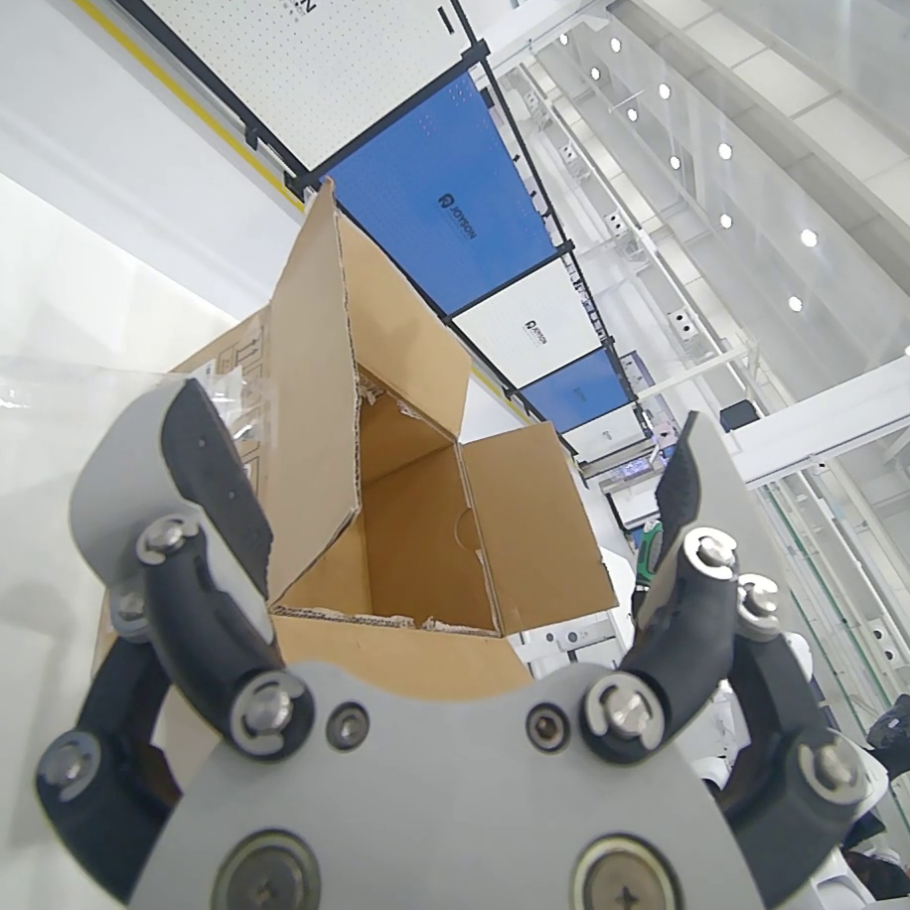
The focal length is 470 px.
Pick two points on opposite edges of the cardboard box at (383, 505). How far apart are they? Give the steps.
True size ~ 38.2 cm
Edges: (224, 335), (505, 636)
Apparent size = sqrt((505 - 224)**2 + (636 - 335)**2) = 412 px
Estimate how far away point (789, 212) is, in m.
5.75
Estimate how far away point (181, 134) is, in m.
1.78
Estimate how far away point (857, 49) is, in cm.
451.0
